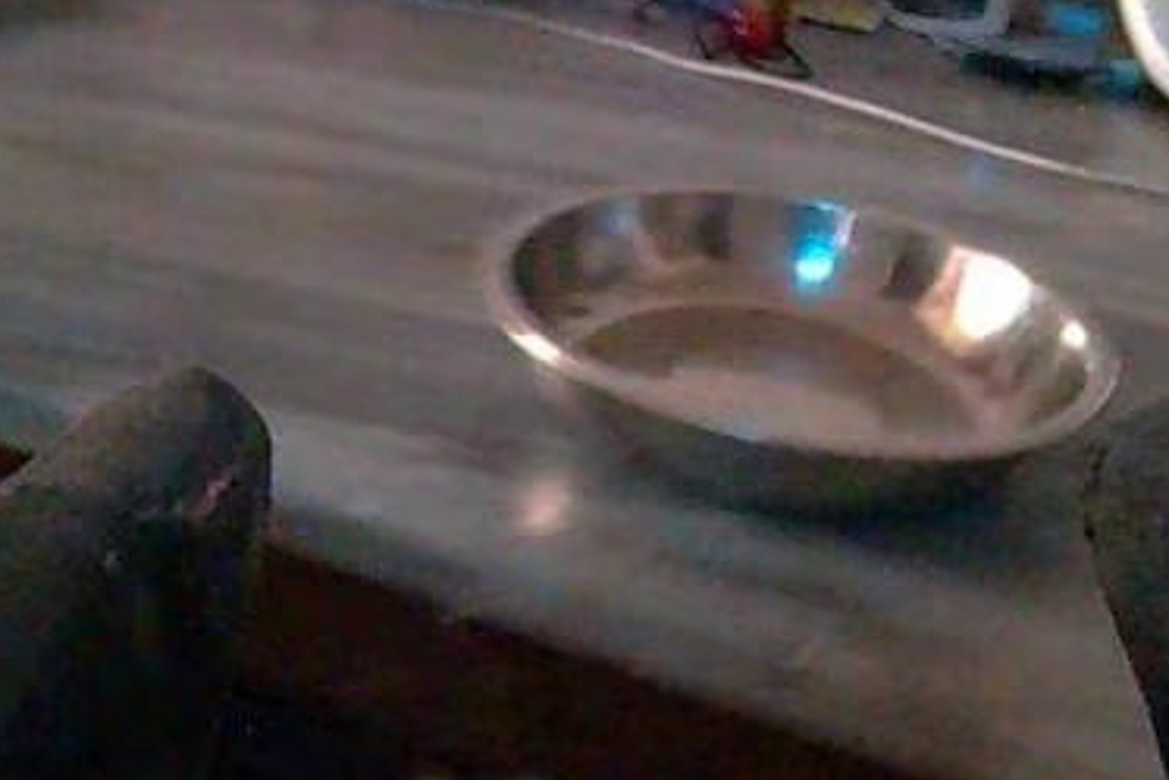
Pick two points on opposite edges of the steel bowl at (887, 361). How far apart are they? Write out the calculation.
Actual size ≈ 12.0 cm
Edges: (498, 327), (1116, 381)
Size in pixels = √((1116 − 498)² + (381 − 327)²) = 620 px
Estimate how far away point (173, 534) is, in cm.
7.7
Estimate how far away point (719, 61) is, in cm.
59.0
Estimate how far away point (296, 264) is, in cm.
32.1
